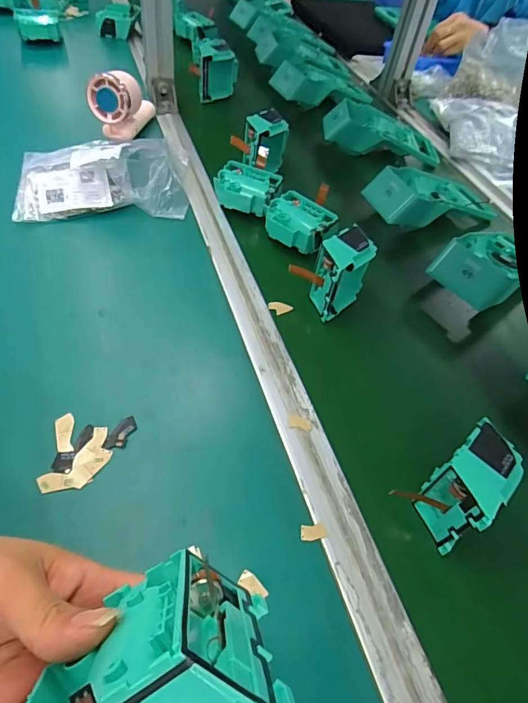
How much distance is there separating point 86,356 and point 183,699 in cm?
32.6

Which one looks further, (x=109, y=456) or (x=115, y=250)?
(x=115, y=250)

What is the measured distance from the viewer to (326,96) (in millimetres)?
811

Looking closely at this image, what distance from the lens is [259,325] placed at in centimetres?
44.6

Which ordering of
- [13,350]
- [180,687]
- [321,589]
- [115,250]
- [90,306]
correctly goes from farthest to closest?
[115,250] → [90,306] → [13,350] → [321,589] → [180,687]

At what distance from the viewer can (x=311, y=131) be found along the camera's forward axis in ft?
2.491

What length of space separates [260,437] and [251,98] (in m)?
0.695

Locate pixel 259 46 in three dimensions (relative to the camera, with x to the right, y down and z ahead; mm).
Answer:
(-9, -628, 919)

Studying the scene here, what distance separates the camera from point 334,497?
0.344 meters

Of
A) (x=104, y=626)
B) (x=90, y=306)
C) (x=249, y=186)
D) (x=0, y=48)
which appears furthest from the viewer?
(x=0, y=48)

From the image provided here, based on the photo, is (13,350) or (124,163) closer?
(13,350)

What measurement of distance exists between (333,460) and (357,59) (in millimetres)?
986

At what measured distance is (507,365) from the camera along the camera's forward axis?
18.43 inches

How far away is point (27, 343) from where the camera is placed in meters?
0.404

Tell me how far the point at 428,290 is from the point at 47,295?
417 millimetres

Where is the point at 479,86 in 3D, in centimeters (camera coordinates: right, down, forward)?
(39.0, -48.1, 81.0)

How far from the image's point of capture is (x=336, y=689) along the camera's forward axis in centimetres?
26.9

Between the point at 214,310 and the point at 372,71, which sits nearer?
the point at 214,310

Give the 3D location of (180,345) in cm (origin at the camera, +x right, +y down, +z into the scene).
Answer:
(-7.9, -0.6, 42.6)

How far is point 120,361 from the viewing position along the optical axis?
40.8 cm

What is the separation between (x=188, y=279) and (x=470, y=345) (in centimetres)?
31.6

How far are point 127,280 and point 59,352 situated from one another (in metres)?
0.108

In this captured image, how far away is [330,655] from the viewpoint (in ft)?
0.921
